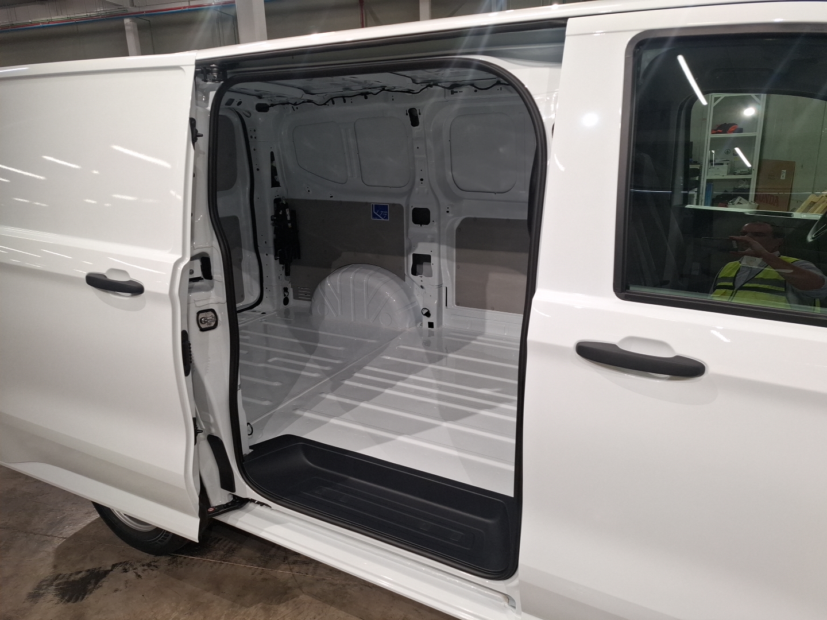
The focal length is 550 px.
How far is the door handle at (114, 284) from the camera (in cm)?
169.1
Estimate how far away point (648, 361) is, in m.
1.126
